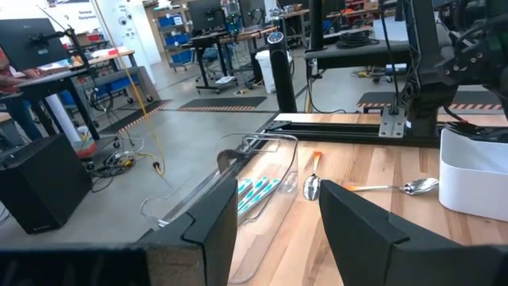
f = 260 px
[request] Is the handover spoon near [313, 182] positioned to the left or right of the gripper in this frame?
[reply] right
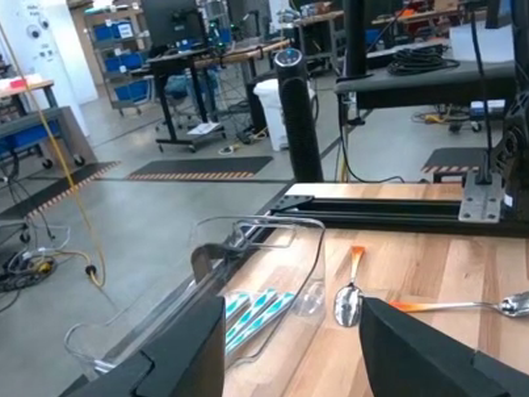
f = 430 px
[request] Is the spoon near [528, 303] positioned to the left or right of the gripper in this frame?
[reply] right
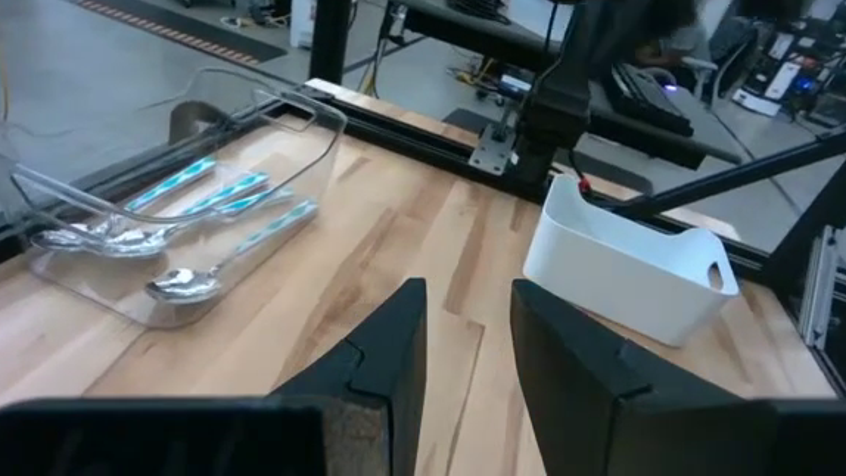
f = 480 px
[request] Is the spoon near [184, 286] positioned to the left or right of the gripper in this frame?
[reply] left
